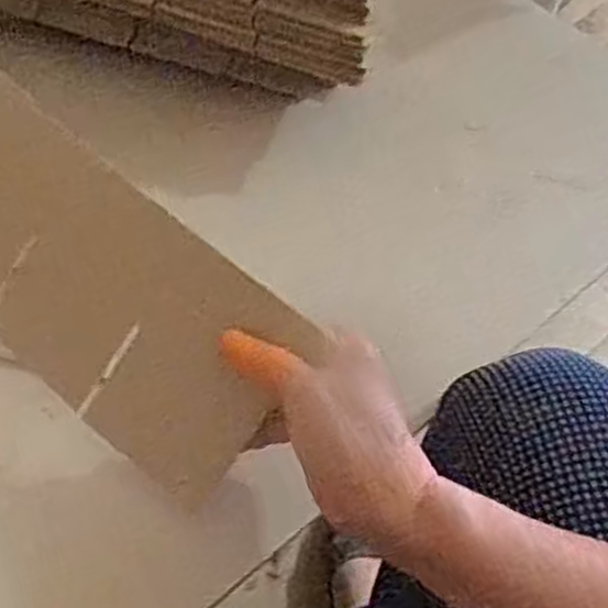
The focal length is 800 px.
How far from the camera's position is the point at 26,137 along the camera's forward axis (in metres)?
0.416

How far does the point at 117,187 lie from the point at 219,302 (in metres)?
0.079

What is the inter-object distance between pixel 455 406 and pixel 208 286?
16.9 centimetres

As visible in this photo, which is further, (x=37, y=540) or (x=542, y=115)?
(x=542, y=115)

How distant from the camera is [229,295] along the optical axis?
392 mm

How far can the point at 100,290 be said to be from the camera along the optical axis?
1.352 ft

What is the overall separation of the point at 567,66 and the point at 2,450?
1.751 ft

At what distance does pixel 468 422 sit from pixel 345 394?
0.130m

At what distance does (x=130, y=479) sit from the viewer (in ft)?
1.436

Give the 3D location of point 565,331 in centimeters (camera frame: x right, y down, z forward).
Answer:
(32.9, 3.2, 106.6)

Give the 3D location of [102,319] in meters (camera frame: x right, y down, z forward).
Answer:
(-0.105, 0.008, 0.415)

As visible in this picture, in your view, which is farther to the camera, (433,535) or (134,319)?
(134,319)

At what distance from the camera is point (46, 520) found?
1.400 ft

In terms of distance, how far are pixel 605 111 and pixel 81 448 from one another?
48.3 centimetres

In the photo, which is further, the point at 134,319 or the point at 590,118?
the point at 590,118

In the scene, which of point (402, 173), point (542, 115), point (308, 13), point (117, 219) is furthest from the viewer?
point (542, 115)

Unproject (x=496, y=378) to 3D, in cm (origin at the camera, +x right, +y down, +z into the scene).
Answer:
(10.8, 4.1, 47.4)

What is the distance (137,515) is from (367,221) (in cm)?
26.5

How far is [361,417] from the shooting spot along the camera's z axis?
366mm

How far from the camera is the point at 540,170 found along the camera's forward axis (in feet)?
2.095

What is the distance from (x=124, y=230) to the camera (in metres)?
0.401

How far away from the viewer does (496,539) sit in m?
0.353

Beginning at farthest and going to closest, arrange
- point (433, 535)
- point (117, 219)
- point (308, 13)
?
point (308, 13) > point (117, 219) > point (433, 535)
